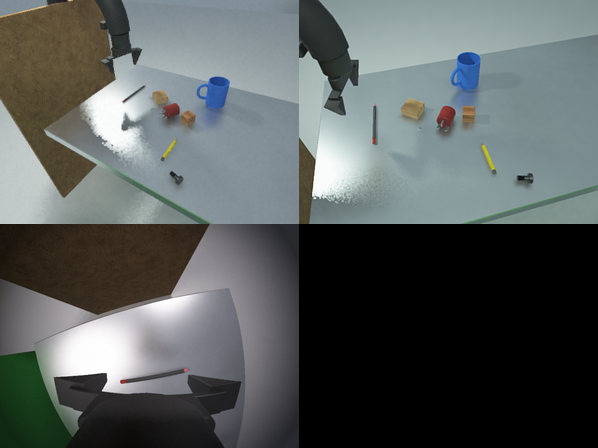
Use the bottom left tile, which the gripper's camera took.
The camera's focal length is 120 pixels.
- Which lies at the greater depth: the pen seen at [153, 376] or pixel [149, 255]?
= pixel [149, 255]
- is pixel [77, 251] behind pixel [278, 384] depth-wise
Write 1 for yes and 0 for no.
= 0
- How far does pixel [47, 272] lie from the point of view of this shot? [inches] Number only.
= 8.7
